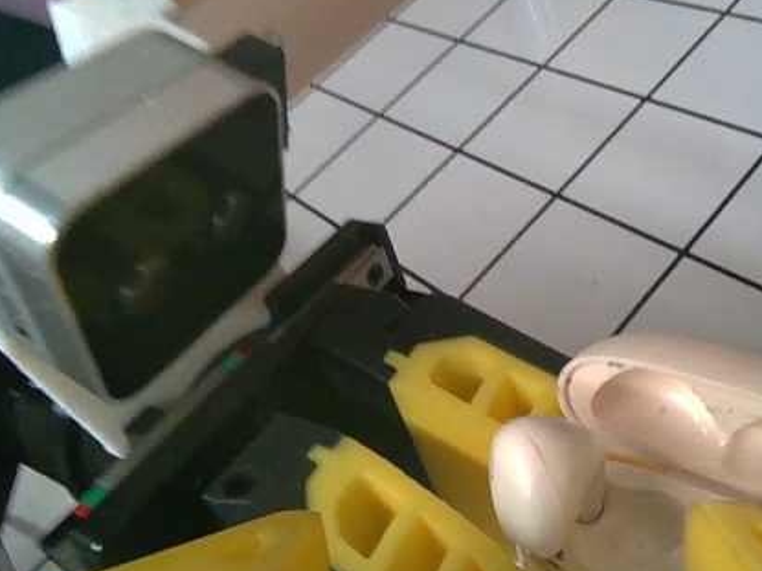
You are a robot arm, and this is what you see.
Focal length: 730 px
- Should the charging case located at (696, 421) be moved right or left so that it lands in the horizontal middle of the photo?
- left
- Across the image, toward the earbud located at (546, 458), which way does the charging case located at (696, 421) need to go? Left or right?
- left
